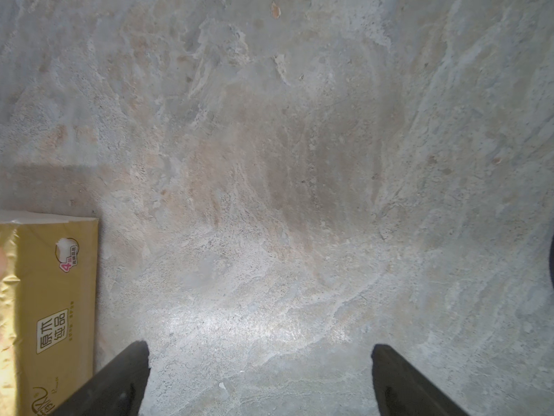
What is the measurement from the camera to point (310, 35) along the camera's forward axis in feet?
0.642

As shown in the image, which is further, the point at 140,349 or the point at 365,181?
the point at 365,181

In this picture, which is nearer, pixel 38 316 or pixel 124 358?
pixel 124 358

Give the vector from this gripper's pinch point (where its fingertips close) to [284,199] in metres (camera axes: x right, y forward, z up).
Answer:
(0.013, 0.105, 0.061)

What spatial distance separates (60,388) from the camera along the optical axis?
16.8 centimetres

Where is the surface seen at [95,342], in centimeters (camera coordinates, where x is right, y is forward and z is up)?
(-17.8, 20.7, -12.2)

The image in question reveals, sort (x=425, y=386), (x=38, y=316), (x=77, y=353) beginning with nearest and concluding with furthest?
1. (x=425, y=386)
2. (x=38, y=316)
3. (x=77, y=353)

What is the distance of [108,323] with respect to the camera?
206 millimetres

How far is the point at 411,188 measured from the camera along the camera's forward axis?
19.1 cm

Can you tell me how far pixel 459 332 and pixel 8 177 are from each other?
42.8cm

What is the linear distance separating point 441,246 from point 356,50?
0.157 m

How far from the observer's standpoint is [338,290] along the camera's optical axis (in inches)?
7.64

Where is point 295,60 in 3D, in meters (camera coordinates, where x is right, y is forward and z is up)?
(0.014, 0.196, 0.111)

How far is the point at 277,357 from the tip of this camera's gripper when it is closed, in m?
0.124

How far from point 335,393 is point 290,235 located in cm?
13.0

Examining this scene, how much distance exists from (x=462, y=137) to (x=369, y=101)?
2.82 inches

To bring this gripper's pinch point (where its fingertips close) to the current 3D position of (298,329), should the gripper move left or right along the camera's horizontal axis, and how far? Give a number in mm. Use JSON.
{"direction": "right", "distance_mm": 25}

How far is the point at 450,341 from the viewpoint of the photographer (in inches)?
7.42

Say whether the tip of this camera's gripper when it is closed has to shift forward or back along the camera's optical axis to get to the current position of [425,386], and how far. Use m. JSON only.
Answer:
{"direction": "back", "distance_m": 0.022}

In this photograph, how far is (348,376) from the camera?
19.3cm

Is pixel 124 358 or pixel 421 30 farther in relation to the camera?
pixel 421 30

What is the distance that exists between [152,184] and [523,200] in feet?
0.960

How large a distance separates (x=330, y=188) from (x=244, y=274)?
9.9 centimetres

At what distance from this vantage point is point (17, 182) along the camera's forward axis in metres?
0.212

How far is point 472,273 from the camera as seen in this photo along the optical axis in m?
0.188

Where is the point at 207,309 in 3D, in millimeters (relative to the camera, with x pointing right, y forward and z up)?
(-63, 201, -85)

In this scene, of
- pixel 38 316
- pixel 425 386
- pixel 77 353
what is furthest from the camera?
pixel 77 353
